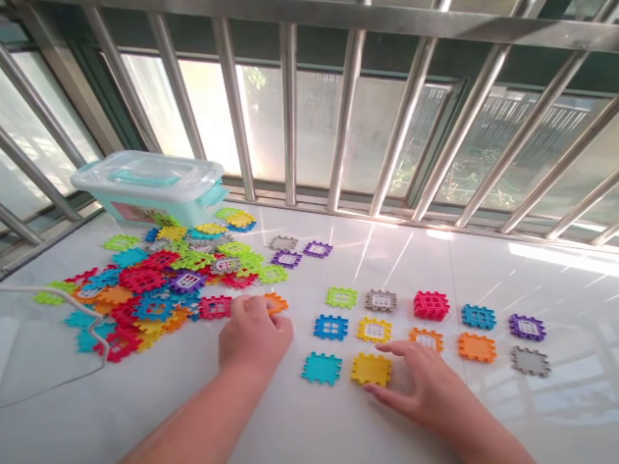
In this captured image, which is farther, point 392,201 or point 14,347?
point 392,201

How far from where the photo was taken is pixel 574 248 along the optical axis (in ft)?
2.227

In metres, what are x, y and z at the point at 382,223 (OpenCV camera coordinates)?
(0.171, -0.025, 0.711)

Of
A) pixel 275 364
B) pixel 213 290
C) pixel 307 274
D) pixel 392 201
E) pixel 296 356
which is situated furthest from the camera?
pixel 307 274

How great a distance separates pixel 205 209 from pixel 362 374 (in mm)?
499

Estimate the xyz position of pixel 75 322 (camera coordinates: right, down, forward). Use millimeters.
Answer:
(-361, 184, 466)

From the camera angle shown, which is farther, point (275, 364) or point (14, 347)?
point (14, 347)

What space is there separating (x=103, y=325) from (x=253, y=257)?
272 mm

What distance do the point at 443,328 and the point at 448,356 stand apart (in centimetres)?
5.6

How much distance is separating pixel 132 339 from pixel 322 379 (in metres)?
0.286

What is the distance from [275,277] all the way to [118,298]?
25.3 centimetres

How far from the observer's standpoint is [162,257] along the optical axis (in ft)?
1.854

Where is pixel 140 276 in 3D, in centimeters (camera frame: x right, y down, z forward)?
(-28.6, 10.0, 52.2)

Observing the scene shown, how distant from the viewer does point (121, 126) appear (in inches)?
29.71

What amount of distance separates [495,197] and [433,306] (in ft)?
13.018

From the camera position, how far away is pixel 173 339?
43.8cm

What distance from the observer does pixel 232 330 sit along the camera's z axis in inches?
15.55

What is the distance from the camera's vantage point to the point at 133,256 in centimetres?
57.5

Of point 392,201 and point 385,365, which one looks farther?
point 392,201

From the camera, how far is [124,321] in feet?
1.475

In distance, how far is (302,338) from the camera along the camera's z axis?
0.440 metres

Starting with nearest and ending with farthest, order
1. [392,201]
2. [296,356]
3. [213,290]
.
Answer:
[296,356] < [213,290] < [392,201]

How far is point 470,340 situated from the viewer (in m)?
0.433
